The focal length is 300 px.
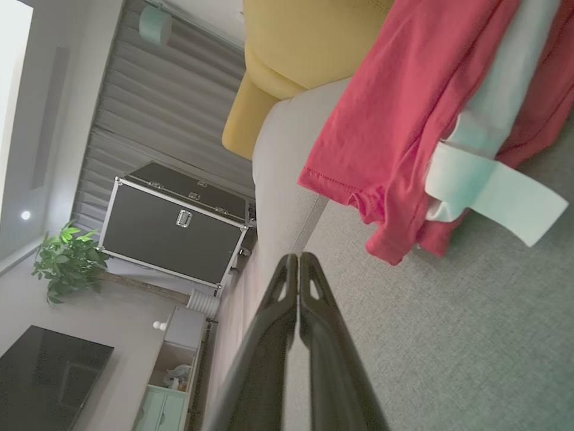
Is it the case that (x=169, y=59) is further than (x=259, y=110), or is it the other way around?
(x=169, y=59)

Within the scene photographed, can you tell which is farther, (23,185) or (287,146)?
(23,185)

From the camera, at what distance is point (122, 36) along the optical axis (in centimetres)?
317.4

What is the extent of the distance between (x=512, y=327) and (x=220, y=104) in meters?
3.673

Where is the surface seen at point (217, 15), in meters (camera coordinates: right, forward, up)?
(-0.538, 2.388, 1.546)

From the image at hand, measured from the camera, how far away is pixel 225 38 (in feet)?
10.396

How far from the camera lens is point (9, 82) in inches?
96.81

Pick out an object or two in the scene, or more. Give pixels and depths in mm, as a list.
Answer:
- garment [409,120]: 173 mm
- black flight case [175,224]: 2665 mm

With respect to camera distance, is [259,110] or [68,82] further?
[68,82]

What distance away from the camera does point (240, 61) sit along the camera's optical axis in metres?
3.344

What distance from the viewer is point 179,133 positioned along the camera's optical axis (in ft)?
11.507

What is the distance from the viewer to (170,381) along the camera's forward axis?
2495mm

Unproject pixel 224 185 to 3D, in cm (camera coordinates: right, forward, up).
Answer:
(-77.4, 372.1, 37.0)

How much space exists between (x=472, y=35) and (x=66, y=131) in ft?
13.632

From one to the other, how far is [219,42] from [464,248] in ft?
12.167

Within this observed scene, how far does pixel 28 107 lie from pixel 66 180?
0.965 metres

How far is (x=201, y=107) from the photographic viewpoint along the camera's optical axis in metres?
3.442

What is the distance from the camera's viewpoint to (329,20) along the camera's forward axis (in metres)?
0.556
